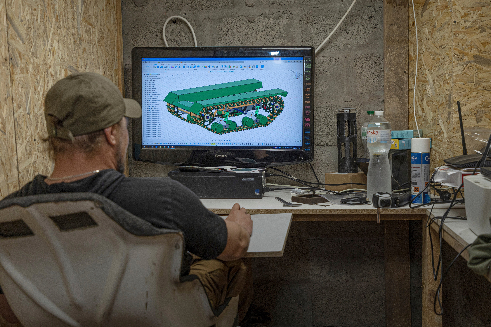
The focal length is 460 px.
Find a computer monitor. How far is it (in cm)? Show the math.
Pixel: (224, 105)
Opposite edges: (133, 98), (312, 107)
Apparent size = √((312 - 133)² + (107 - 98)²) = 179 px
Physical size ≈ 78.7 cm
Depth = focal length × physical size / apparent size = 460 × 78.7 / 179 = 202.2 cm
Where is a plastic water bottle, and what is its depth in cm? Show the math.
Pixel: (378, 155)
Opposite edges: (370, 200), (379, 111)
Apparent size = √((379 - 370)² + (200 - 111)²) = 89 px
Physical size ≈ 34.1 cm
Depth = focal length × physical size / apparent size = 460 × 34.1 / 89 = 176.2 cm
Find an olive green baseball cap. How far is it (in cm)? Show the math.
Pixel: (86, 105)
Opposite edges: (44, 109), (135, 101)
Apparent size = √((135 - 44)² + (109 - 101)²) = 91 px
Physical size ≈ 23.5 cm
Depth = focal length × physical size / apparent size = 460 × 23.5 / 91 = 118.8 cm
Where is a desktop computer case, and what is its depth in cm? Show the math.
Pixel: (221, 184)
Opposite edges: (167, 176), (262, 187)
Apparent size = √((262 - 167)² + (187 - 176)²) = 96 px
Physical size ≈ 38.7 cm
Depth = focal length × physical size / apparent size = 460 × 38.7 / 96 = 185.4 cm
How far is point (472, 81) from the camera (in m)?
1.744
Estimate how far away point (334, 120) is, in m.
2.156
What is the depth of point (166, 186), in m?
1.132
